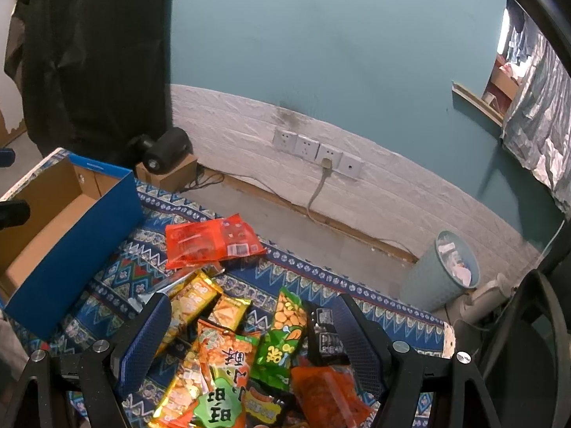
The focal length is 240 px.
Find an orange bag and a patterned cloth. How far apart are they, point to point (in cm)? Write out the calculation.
Orange bag: at (224, 237), depth ≈ 36.9 cm
Patterned cloth: at (135, 268), depth ≈ 34.9 cm
Difference in the image plane ≈ 15.0 cm
Depth difference = 36.9 - 34.9 = 2.0 cm
Total distance = √(difference in the image plane² + depth difference²) = √(15.0² + 2.0²) = 15.1 cm
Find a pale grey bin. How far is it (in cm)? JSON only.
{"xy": [430, 285], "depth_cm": 65.0}
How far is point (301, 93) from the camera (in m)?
0.69
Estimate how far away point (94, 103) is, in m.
0.60
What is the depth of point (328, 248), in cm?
92.4
